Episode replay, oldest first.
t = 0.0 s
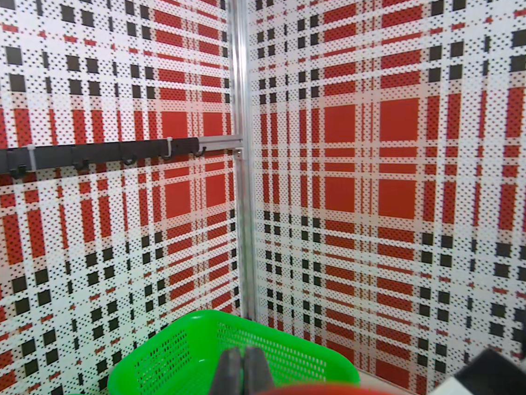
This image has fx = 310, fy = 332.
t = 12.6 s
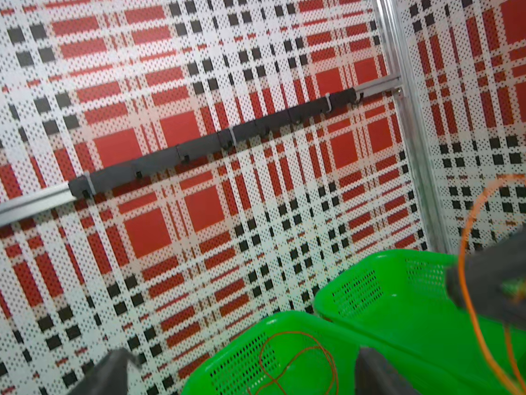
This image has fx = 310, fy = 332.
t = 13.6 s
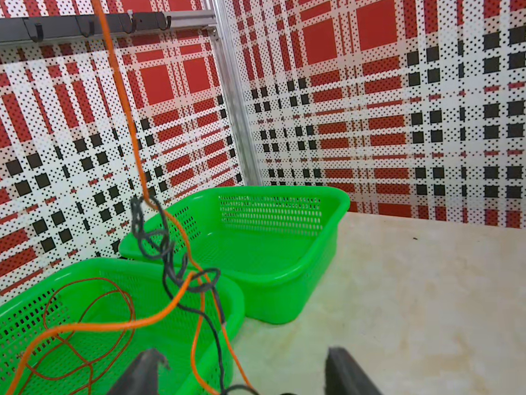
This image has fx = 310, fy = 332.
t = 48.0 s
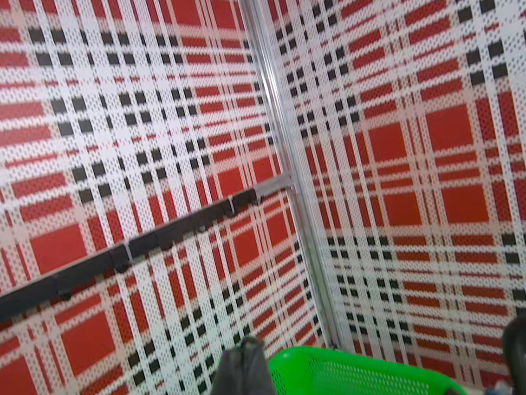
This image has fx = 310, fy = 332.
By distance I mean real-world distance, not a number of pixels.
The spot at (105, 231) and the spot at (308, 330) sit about 60.8cm from each other.
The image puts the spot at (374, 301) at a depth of 81.8cm.
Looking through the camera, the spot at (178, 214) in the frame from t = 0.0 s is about 68.8cm away.
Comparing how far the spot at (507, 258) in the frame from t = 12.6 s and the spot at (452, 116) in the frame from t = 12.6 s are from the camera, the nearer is the spot at (507, 258) in the frame from t = 12.6 s.
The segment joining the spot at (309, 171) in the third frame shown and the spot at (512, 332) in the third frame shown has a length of 49.7cm.
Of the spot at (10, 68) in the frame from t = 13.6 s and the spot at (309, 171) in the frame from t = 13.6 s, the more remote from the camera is the spot at (309, 171) in the frame from t = 13.6 s.
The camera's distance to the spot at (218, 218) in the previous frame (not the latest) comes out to 71.4cm.
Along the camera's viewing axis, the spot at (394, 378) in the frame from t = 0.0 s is 70.2cm out.
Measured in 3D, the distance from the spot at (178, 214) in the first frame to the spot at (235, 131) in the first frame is 24.8cm.
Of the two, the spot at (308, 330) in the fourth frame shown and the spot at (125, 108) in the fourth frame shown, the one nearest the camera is the spot at (125, 108) in the fourth frame shown.
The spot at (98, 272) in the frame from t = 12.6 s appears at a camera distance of 52.9cm.
